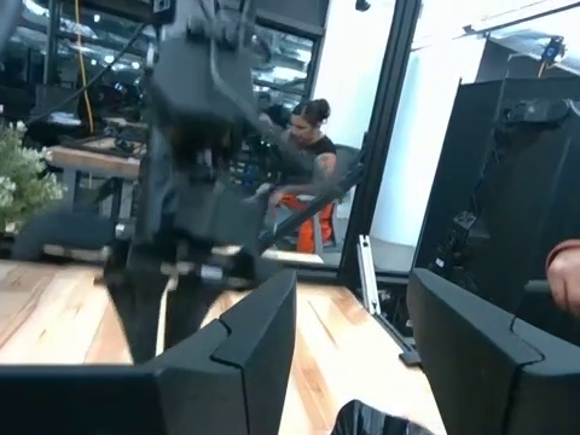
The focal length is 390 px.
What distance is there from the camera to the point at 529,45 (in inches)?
131.26

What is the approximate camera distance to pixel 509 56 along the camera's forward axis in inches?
132.76

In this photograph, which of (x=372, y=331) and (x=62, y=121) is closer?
(x=372, y=331)

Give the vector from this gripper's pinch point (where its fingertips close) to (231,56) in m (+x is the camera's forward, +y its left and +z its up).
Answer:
(0.150, 0.056, 0.125)

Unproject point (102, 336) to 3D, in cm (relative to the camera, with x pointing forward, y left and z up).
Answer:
(45.2, 21.0, -13.4)

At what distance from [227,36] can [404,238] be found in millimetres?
3494

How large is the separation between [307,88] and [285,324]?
3.988m

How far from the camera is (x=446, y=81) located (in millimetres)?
3382

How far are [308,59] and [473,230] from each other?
11.337ft

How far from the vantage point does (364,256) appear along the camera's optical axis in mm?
693

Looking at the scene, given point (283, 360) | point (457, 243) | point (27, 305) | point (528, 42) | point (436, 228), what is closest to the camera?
point (283, 360)

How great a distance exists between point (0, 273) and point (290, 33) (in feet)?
12.376

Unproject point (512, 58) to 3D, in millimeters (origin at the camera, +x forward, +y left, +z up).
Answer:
(3372, -2010, 1435)

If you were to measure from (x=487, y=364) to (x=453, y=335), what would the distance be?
0.039 feet

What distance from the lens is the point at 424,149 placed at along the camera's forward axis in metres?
3.458

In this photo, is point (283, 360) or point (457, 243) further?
point (457, 243)

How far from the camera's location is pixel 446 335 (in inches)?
3.08

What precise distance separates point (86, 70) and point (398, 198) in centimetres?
304.3

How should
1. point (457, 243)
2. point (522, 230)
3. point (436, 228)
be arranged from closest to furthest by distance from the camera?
point (457, 243)
point (522, 230)
point (436, 228)

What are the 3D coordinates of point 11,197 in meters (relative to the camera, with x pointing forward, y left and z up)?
(0.451, 0.305, 0.022)

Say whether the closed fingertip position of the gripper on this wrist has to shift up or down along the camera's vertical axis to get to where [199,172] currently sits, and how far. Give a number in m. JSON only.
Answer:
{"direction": "up", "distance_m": 0.049}

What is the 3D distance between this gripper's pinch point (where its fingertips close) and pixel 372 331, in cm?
50.2

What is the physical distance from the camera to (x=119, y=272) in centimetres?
25.8

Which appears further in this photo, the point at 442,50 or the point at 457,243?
the point at 442,50

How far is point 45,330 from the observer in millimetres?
446

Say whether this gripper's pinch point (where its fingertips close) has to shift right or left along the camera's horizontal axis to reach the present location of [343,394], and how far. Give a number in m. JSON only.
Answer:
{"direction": "right", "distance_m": 0.040}

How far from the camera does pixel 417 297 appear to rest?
95 mm
